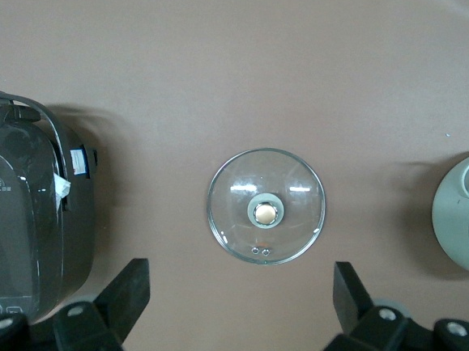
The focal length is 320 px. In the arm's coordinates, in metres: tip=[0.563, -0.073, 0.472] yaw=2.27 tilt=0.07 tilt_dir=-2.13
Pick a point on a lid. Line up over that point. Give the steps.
Lid: at (267, 199)
Spot straight below the gripper: (262, 185)
Error right in the image ≈ 0.011 m
Error up in the image ≈ -0.022 m
Image right, in the arm's axes = (cos(yaw), sin(yaw)) = (cos(2.27), sin(2.27)) = (-0.644, 0.765)
Image up, in the arm's axes = (-sin(yaw), cos(yaw)) = (-0.765, -0.644)
Move = error right × image right + error up × image up = 0.011 × (-0.644, 0.765) + (-0.022) × (-0.765, -0.644) = (0.010, 0.023) m
Goal = tip + move = (0.563, -0.073) + (0.010, 0.023) = (0.573, -0.050) m
Length of the move = √(0.010² + 0.023²) = 0.025 m
Lined up before moving (within 0.02 m)? 0.025 ≥ 0.02, so no
